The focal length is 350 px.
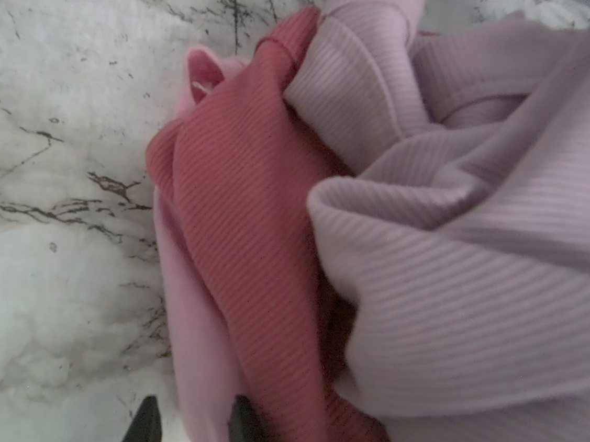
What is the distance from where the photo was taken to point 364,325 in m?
0.077

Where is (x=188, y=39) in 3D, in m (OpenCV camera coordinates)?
(-0.042, -0.068, 0.134)

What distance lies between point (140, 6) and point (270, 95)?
7.0cm

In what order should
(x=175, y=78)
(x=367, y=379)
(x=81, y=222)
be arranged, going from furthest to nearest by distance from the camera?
(x=175, y=78)
(x=81, y=222)
(x=367, y=379)

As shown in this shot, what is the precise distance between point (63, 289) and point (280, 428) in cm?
7.4

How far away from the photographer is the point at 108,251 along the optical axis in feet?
0.352

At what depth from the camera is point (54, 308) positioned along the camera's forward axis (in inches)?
3.76

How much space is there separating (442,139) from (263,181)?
4.2 cm

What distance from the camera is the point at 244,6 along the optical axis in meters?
0.151

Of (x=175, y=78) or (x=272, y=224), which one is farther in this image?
(x=175, y=78)

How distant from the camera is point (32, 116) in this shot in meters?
0.097

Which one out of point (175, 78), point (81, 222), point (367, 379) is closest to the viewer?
point (367, 379)

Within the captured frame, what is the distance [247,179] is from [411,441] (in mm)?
62

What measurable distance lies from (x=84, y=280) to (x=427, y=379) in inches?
3.76

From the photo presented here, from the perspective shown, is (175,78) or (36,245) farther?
(175,78)

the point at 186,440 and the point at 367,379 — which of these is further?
the point at 186,440

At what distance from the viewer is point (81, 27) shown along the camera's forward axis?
0.358 feet

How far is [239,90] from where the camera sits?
10.2 cm

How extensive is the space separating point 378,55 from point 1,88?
11.2 centimetres

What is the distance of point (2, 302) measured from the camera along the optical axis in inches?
3.42

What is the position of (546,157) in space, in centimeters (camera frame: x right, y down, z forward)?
(4.6, -1.1, 8.2)

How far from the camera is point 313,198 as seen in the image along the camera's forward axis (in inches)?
3.26

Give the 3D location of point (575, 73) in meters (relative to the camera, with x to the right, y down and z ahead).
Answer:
(0.061, -0.032, 0.101)
